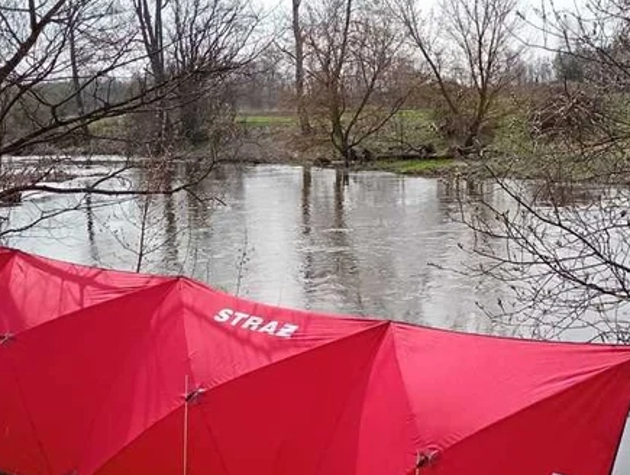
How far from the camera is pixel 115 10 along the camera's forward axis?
1008 cm

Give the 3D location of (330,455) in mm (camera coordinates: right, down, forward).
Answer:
(84, 1160, 4796)

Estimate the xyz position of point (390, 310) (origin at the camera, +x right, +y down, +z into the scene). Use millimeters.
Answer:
(1024, 1002, 12450)

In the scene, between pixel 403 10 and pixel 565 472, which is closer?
pixel 565 472

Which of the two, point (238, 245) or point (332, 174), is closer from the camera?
point (238, 245)

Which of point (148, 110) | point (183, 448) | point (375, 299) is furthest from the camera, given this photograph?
point (375, 299)

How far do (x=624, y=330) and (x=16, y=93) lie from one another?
6.77m

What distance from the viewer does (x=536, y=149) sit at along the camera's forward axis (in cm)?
652

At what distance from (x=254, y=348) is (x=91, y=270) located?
1.68 m

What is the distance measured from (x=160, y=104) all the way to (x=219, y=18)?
108cm

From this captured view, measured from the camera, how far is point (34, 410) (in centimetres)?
589

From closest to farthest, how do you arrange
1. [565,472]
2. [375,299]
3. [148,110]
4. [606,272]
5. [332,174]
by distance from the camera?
[565,472] < [606,272] < [148,110] < [375,299] < [332,174]

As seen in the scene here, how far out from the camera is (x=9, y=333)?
20.1 ft

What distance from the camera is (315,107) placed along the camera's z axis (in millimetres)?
39671

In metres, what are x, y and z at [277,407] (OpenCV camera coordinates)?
(-0.21, 0.94, 5.01)

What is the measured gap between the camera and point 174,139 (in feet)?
36.2

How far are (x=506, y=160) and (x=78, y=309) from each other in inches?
127

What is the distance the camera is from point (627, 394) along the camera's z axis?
164 inches

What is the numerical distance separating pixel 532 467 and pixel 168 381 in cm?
228

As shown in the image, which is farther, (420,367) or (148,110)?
(148,110)

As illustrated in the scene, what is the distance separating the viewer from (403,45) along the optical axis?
1525 inches

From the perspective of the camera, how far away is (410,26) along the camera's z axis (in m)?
38.4

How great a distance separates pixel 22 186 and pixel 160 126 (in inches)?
71.1
